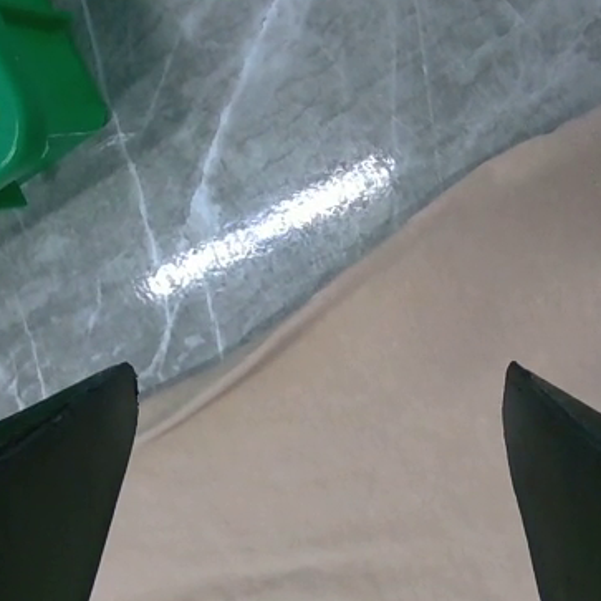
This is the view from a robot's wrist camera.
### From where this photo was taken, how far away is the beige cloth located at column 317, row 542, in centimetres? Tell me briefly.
Roughly 27.5 cm.

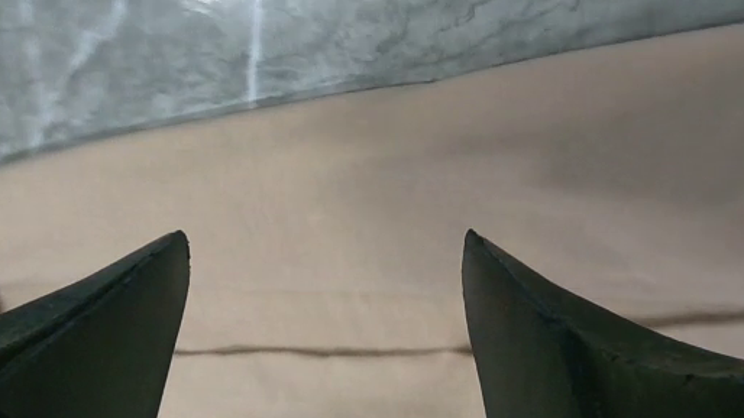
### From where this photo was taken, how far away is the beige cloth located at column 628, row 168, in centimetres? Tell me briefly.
Roughly 16.6 cm.

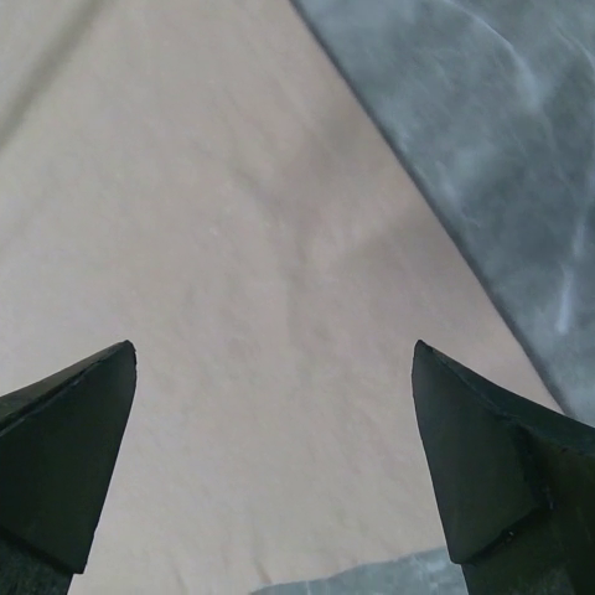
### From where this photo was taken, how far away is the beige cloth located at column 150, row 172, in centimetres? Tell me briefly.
Roughly 24.2 cm.

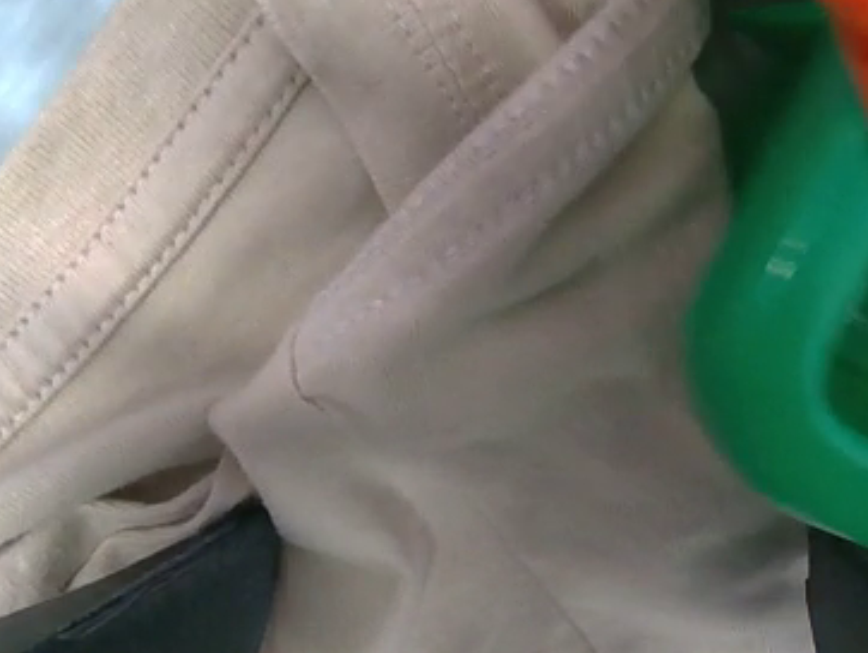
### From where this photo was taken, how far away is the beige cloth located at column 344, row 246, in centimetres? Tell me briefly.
Roughly 12.8 cm.

